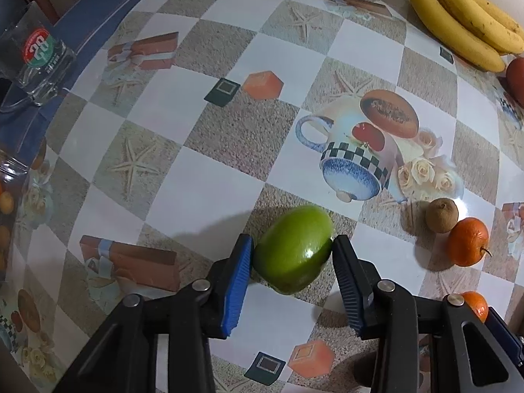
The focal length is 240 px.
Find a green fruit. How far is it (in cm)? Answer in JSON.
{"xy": [293, 251], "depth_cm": 10.8}
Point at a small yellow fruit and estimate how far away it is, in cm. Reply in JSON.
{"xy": [441, 214], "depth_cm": 13.9}
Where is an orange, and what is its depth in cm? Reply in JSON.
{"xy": [467, 242], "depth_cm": 12.7}
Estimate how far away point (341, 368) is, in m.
0.125
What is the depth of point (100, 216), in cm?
14.1
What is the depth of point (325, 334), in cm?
13.3
